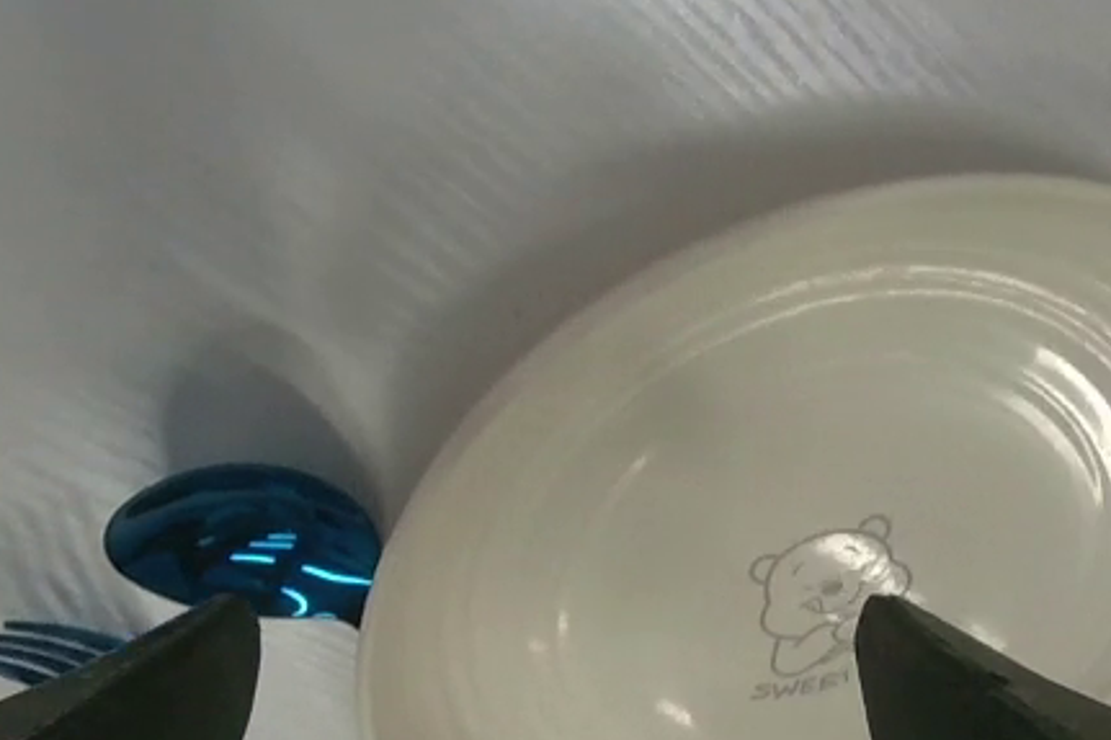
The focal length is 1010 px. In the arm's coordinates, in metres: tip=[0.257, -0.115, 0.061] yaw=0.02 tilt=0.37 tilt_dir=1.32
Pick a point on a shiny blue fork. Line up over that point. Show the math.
Shiny blue fork: pixel (27, 653)
Spot straight below the gripper: (531, 457)
Gap right in the picture ≈ -0.100 m
Gap up in the picture ≈ -0.039 m
Picture right, in the arm's axes = (cos(yaw), sin(yaw)) = (cos(0.02), sin(0.02)) = (1.000, 0.020)
Picture up, in the arm's axes = (-sin(yaw), cos(yaw)) = (-0.020, 1.000)
Move = gap right · picture right + gap up · picture up = -0.100 · (1.000, 0.020) + (-0.039) · (-0.020, 1.000) = (-0.099, -0.041) m
Target = tip + move = (0.257, -0.115) + (-0.099, -0.041) = (0.158, -0.156) m
Distance to move = √((-0.099)² + (-0.041)²) = 0.107 m
Already lined up (within 0.02 m)? 0.107 ≥ 0.02, so no
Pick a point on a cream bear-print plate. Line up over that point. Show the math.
Cream bear-print plate: pixel (1040, 408)
Spot straight below the gripper: (531, 457)
Gap right in the picture ≈ 0.103 m
Gap up in the picture ≈ 0.005 m
Picture right, in the arm's axes = (cos(yaw), sin(yaw)) = (cos(0.02), sin(0.02)) = (1.000, 0.020)
Picture up, in the arm's axes = (-sin(yaw), cos(yaw)) = (-0.020, 1.000)
Move = gap right · picture right + gap up · picture up = 0.103 · (1.000, 0.020) + 0.005 · (-0.020, 1.000) = (0.103, 0.007) m
Target = tip + move = (0.257, -0.115) + (0.103, 0.007) = (0.360, -0.108) m
Distance to move = √(0.103² + 0.007²) = 0.103 m
Already lined up (within 0.02 m)? 0.103 ≥ 0.02, so no
